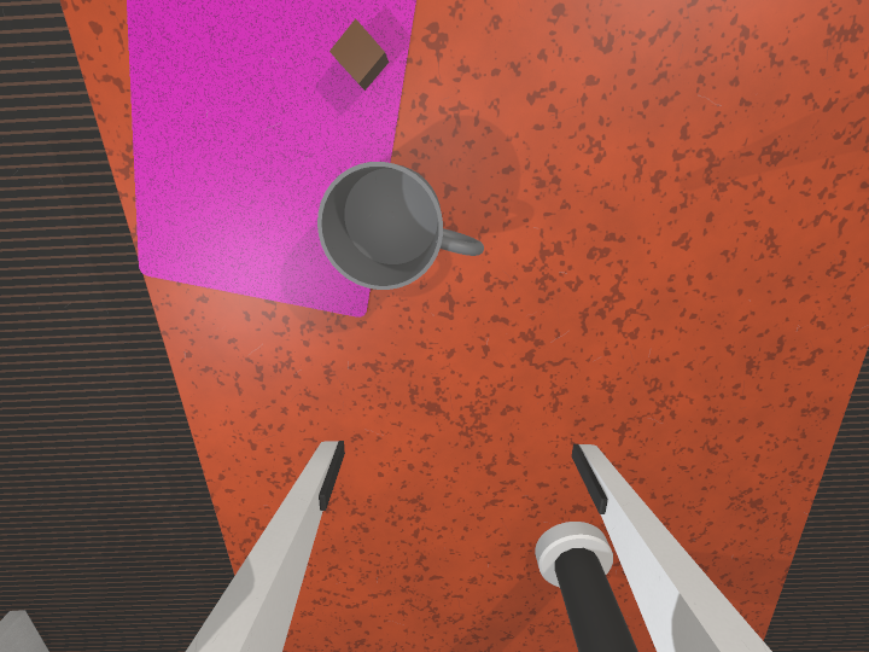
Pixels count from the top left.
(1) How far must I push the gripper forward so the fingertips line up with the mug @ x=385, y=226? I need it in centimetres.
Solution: 24 cm forward.
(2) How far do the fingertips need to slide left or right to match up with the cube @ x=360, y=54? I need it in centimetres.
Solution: Something like 6 cm to the left.
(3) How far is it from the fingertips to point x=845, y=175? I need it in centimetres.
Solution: The fingertips are 44 cm from point x=845, y=175.
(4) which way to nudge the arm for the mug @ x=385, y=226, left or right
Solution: From what I can see, left.
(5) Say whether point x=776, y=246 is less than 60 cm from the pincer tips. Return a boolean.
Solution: true
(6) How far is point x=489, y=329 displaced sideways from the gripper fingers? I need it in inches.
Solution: Should be 2 in to the right.
